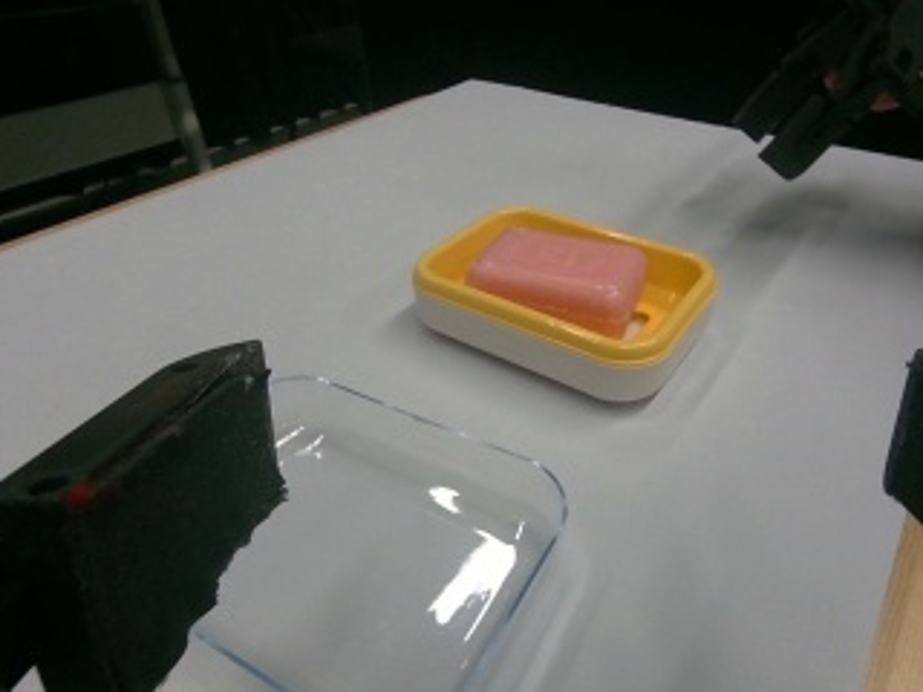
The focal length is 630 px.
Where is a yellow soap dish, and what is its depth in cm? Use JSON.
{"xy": [618, 367], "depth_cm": 25.8}
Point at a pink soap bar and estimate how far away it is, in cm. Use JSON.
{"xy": [566, 275], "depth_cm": 28.4}
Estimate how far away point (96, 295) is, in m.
0.353
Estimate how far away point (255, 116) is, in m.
2.271
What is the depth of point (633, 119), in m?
0.596
